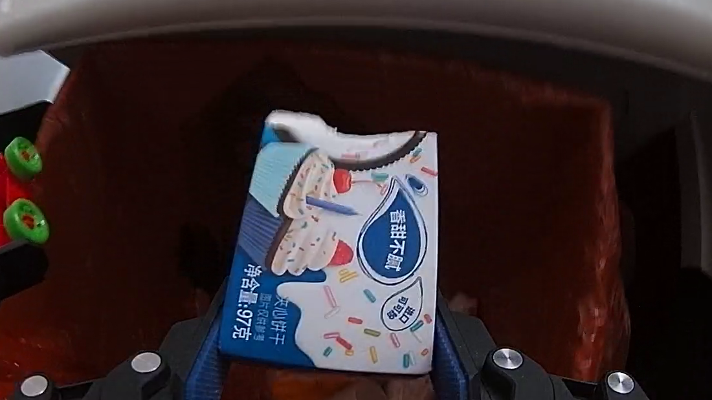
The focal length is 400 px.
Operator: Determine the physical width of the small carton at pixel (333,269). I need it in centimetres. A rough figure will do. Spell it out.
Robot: five centimetres
